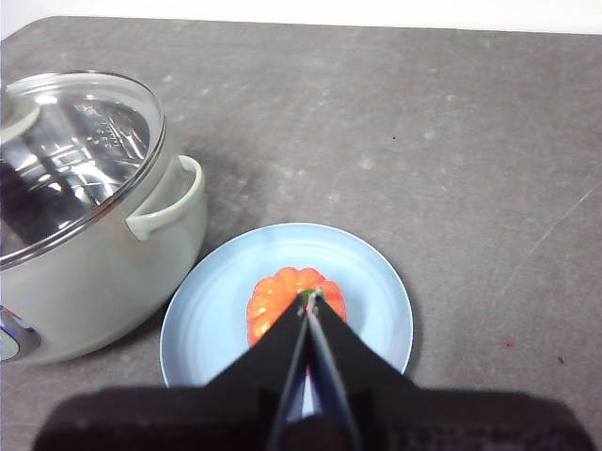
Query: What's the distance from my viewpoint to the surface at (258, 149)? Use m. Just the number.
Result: 0.525
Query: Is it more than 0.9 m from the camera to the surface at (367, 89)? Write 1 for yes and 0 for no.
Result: 0
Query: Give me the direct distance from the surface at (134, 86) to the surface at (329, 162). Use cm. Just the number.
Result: 22.0
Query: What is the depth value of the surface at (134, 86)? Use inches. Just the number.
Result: 14.7
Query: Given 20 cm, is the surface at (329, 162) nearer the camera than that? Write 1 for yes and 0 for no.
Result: 0
